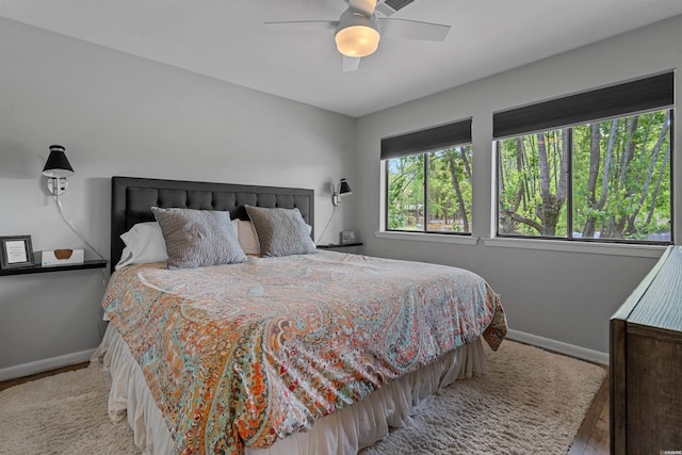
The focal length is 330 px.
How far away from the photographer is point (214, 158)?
3363mm

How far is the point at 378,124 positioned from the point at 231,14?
2457mm

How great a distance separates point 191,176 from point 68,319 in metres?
1.51

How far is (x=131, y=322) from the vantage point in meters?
1.83

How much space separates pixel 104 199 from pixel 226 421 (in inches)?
97.4

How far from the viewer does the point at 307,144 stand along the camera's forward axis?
4.15 metres

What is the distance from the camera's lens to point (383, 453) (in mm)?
1597

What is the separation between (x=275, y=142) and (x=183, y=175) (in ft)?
3.63

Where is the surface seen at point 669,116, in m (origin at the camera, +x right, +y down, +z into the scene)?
(2.41, -0.81, 2.45)

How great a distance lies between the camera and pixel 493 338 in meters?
2.39

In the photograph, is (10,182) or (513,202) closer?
(10,182)

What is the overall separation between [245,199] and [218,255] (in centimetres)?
101

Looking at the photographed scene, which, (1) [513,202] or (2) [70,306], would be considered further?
(1) [513,202]

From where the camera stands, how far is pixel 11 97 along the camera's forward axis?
236 centimetres

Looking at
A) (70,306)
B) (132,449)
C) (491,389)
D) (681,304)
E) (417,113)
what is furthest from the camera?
(417,113)

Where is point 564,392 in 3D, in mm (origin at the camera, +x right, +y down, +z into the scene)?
(1425, 1054, 2137)

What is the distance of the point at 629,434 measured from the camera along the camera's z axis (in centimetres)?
58

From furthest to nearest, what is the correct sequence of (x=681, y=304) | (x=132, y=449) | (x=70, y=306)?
(x=70, y=306) > (x=132, y=449) > (x=681, y=304)

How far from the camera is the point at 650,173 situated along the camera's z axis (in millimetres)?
2551

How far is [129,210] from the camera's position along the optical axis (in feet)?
9.11

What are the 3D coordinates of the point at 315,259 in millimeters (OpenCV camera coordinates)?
(-218, 278, 2916)

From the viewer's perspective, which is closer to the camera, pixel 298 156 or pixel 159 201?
pixel 159 201

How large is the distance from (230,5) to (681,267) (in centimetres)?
270
